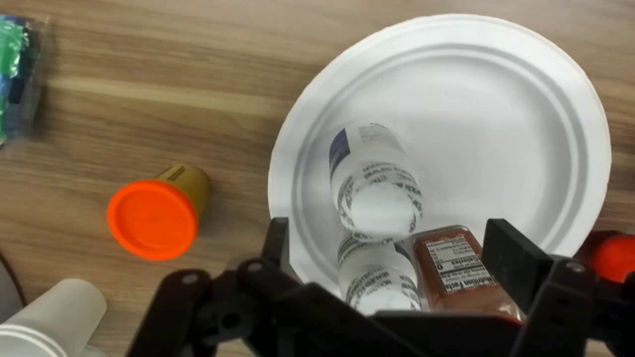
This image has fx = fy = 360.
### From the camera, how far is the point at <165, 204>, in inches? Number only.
8.2

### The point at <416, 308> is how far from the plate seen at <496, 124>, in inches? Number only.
5.1

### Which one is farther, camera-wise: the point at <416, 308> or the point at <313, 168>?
point at <313, 168>

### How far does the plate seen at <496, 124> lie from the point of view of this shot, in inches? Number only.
9.3

